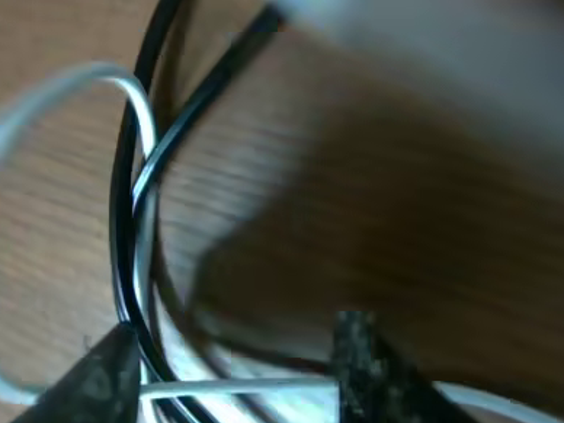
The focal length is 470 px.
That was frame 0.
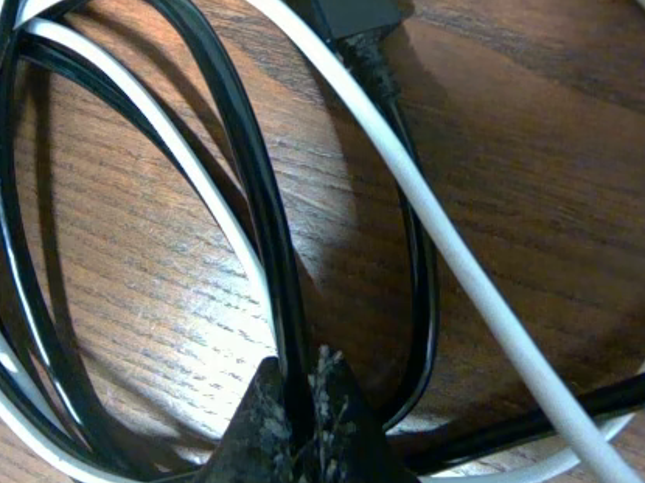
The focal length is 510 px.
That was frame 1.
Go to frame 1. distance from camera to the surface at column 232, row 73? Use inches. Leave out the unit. 3.3
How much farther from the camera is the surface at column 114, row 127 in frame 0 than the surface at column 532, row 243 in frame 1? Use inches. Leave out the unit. 0.9
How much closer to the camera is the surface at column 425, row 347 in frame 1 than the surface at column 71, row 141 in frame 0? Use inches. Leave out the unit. 0.9
